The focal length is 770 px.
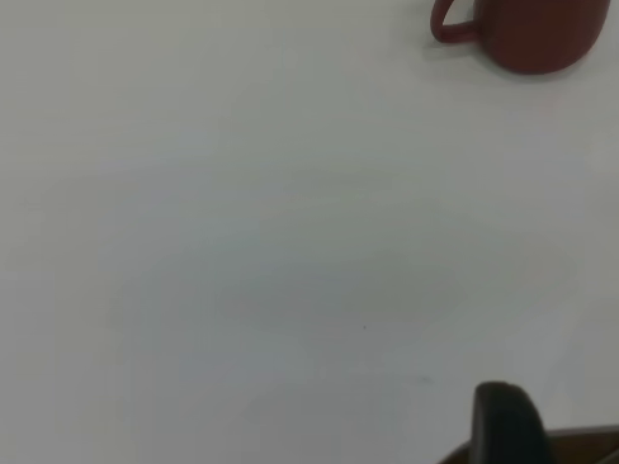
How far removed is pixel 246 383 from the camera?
1.555 feet

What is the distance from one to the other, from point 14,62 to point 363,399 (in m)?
0.363

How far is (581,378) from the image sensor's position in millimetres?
463

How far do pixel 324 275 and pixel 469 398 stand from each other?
121 mm

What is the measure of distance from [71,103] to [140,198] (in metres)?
0.098

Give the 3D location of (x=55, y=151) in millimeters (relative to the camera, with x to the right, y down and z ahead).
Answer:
(-177, -56, 559)

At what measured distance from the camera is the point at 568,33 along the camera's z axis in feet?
1.725

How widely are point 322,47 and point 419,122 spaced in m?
0.098

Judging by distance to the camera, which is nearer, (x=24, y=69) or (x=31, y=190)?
(x=31, y=190)

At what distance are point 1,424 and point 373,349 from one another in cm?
22.5

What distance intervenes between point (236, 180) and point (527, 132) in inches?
8.16

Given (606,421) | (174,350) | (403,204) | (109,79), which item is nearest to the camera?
(606,421)

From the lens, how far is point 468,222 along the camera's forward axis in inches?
20.33

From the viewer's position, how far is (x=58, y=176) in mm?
549

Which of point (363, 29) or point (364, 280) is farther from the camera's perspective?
point (363, 29)

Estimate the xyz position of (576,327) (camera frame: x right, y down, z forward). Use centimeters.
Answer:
(16.7, 6.0, 47.8)

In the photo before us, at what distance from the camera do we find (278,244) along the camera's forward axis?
20.35 inches

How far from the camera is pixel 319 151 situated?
0.549 metres

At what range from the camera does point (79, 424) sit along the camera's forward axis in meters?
0.469

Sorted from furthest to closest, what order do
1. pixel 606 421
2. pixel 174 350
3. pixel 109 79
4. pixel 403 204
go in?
pixel 109 79 > pixel 403 204 > pixel 174 350 > pixel 606 421

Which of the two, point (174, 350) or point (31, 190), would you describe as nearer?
point (174, 350)

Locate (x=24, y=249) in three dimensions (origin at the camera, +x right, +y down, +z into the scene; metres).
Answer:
(-0.186, 0.012, 0.525)

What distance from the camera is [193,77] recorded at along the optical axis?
0.584m
